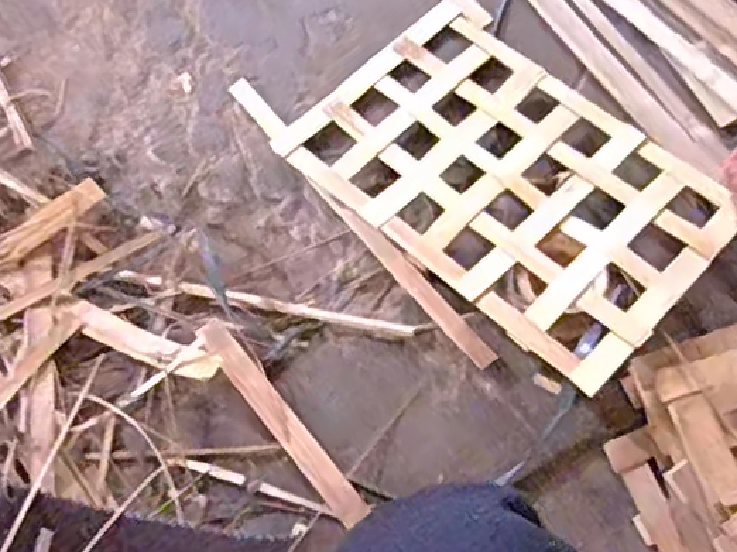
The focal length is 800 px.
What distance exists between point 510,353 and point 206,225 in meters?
0.286

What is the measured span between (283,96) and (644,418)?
0.424 meters

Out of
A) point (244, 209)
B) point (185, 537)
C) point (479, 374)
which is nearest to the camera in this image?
point (185, 537)

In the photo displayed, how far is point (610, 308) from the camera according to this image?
1.997ft

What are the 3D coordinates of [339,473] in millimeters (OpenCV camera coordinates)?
(-22, 150, 608)

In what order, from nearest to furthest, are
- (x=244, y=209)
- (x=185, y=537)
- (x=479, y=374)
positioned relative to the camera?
(x=185, y=537)
(x=479, y=374)
(x=244, y=209)

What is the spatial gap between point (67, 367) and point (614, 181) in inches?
18.57

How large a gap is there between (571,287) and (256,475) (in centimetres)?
28.4

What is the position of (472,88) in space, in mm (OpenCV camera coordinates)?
(95, -170, 725)

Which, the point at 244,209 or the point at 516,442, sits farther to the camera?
the point at 244,209

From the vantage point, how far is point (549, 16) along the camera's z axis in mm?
761

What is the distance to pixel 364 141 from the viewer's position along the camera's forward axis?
2.328ft

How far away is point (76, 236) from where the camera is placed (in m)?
0.694

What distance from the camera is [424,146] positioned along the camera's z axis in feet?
2.298

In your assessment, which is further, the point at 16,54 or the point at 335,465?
the point at 16,54

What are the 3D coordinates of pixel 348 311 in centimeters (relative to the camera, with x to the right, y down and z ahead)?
(-1.7, 3.0, 66.9)

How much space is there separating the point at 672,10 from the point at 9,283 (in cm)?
64.2

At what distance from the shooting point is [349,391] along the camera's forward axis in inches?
25.10

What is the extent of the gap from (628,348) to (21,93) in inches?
22.74

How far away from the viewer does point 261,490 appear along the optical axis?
611mm

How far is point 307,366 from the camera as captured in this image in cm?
64.6

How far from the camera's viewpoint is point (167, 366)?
2.072ft
